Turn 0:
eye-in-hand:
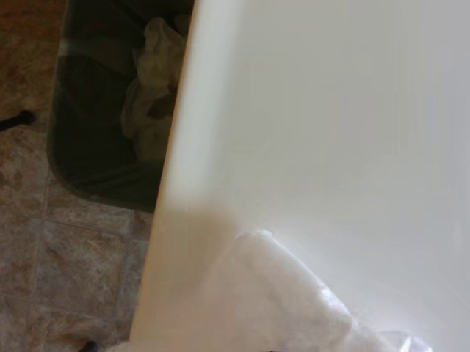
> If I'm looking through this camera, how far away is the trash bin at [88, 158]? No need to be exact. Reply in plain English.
About 67 centimetres from the camera.
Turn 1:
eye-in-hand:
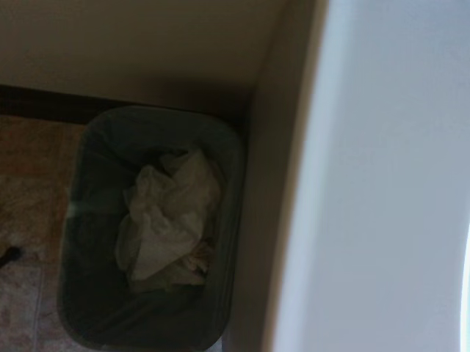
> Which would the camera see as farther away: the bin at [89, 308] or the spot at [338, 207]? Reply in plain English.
The more distant is the bin at [89, 308].
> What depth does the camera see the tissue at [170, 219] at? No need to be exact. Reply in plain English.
It's roughly 83 centimetres from the lens.
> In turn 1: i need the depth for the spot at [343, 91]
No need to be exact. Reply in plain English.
It's about 24 centimetres away.
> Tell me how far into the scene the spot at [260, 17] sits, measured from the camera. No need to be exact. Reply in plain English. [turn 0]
The depth is 15 centimetres.
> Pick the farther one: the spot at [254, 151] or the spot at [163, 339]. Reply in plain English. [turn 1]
It's the spot at [163, 339].
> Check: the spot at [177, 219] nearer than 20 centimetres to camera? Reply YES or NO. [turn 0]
YES
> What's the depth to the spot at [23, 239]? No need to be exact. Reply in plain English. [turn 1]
Approximately 104 centimetres.
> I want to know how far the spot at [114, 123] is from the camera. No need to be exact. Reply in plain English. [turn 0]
Approximately 79 centimetres.
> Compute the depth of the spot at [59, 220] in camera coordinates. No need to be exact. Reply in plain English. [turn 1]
Around 105 centimetres.
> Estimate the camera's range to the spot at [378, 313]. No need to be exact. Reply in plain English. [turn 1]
Close to 23 centimetres.
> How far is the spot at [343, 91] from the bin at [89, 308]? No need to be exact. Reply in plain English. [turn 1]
Close to 61 centimetres.
